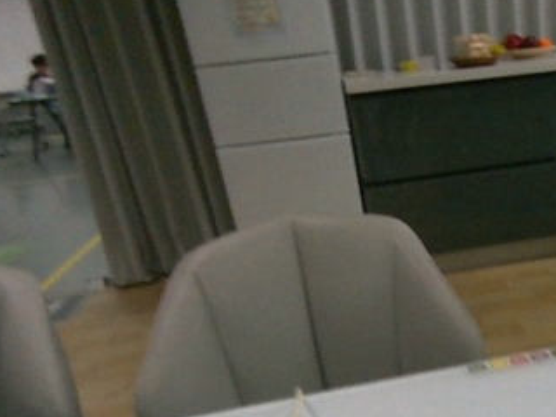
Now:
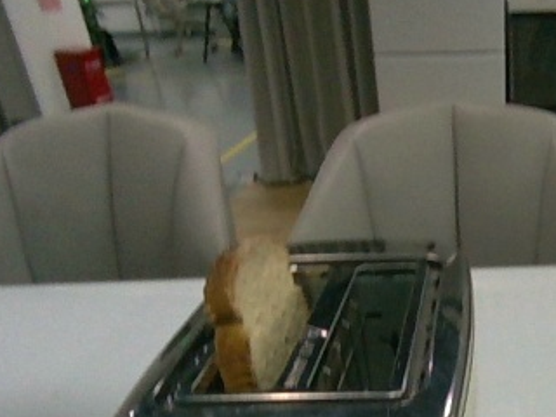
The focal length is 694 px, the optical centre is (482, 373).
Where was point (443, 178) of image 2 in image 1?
[293, 293]
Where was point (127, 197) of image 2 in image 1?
out of view
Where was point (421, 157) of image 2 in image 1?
[266, 275]
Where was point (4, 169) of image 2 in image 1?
out of view
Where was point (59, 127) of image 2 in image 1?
out of view
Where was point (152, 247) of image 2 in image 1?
out of view
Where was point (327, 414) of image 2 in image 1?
out of view
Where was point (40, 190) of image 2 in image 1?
out of view
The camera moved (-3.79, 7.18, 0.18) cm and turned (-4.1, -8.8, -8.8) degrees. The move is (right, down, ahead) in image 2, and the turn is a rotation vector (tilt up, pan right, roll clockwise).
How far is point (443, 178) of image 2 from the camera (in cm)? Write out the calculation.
Same point in image 1: (293, 293)
Lens distortion: small
Without the rotation = (293, 293) rotated by (4.1, 8.8, 8.8) degrees = (420, 226)
Parallax in y = 226 - 178 = 48 px
Pixels from centre = 226 - 373 = -147 px
Depth = (focal length * move down - pixels from centre * move ahead) / parallax = (694 * 7.18 - (-147) * 0.18) / 48 = (4982.92 - (-26.46)) / 48 = 5009.38 / 48 = 104.4 cm
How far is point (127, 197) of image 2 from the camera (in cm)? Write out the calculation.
Same point in image 1: out of view, so can't triangulate
Estimated depth ~ 103.1 cm
